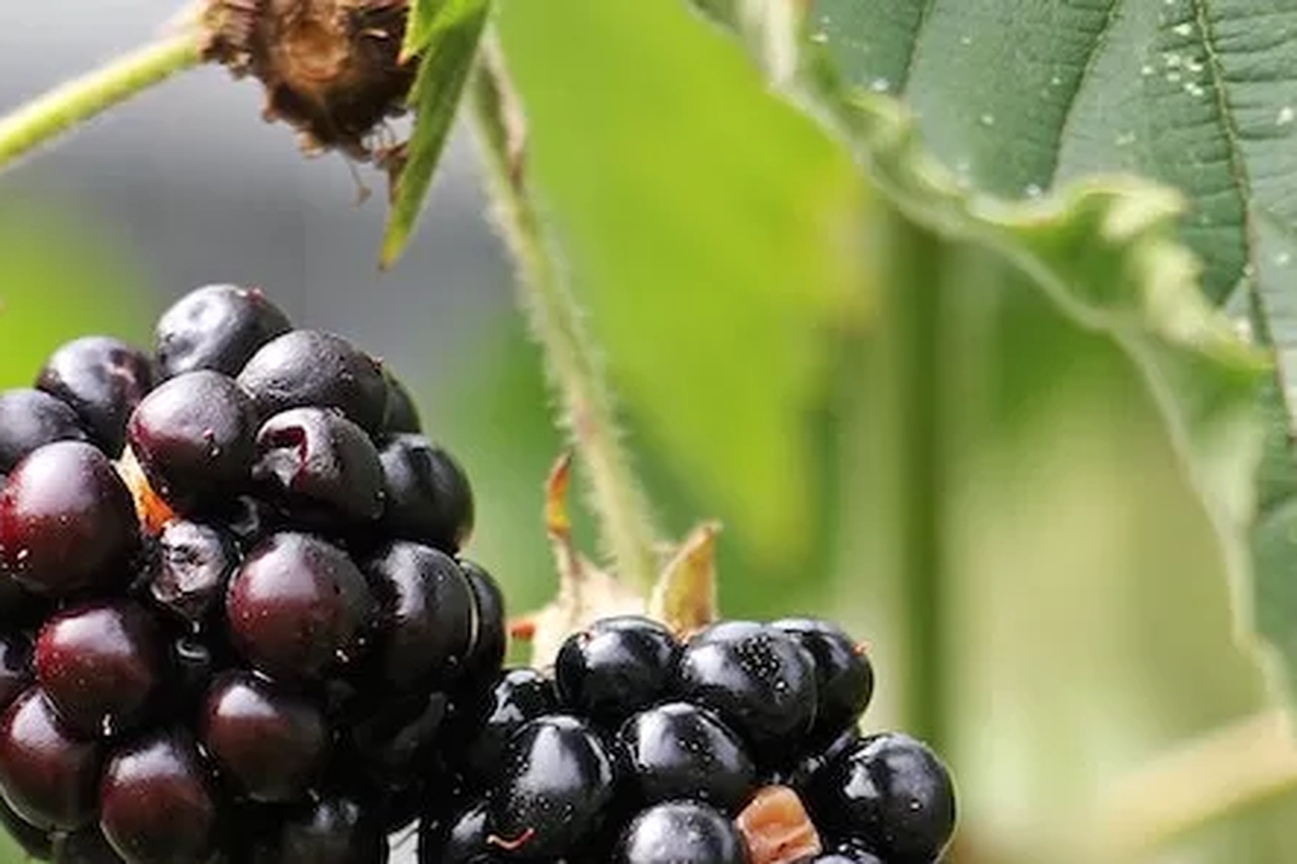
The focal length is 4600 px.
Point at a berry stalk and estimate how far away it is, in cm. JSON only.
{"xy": [557, 326], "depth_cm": 17.2}
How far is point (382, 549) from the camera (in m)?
0.16
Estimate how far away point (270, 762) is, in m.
0.15
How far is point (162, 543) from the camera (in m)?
0.16
